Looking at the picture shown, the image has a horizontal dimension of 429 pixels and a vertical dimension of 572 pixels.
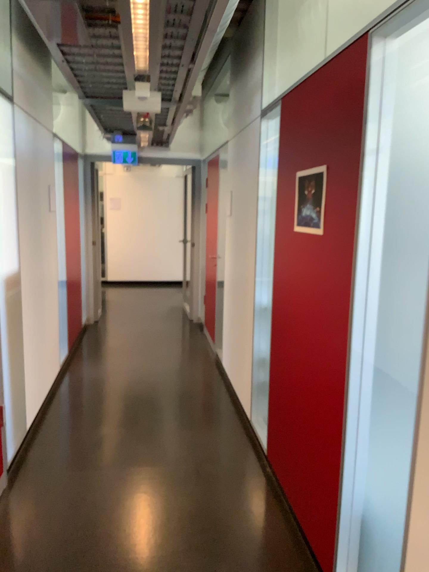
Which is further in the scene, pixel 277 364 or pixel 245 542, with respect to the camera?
pixel 277 364

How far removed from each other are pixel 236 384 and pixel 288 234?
5.05ft

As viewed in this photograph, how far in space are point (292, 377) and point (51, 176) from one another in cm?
267

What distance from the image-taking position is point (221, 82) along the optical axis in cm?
447

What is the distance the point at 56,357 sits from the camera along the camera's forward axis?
165 inches

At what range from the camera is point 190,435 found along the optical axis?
3.33 meters

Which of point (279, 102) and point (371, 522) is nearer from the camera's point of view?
point (371, 522)

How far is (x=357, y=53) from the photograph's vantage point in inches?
65.6

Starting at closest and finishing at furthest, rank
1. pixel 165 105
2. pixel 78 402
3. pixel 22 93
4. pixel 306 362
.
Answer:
pixel 306 362
pixel 22 93
pixel 165 105
pixel 78 402

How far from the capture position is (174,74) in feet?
8.66

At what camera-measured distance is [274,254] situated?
2596 mm

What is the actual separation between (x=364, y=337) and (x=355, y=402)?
257 mm

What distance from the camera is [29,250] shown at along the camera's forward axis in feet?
10.3

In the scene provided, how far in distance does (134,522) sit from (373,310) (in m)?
1.62

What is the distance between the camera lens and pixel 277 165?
104 inches

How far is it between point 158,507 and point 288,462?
2.40ft

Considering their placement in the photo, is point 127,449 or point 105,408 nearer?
point 127,449

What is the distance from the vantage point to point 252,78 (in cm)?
314

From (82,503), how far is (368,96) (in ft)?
7.75

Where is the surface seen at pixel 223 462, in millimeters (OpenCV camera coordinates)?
(61, 1138, 2988)

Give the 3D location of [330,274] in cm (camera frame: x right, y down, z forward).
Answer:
(47, -2, 191)

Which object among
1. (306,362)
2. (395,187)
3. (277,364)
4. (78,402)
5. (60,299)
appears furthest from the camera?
(60,299)

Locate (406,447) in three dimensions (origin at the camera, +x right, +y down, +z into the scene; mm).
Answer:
(608, 526, 1511)
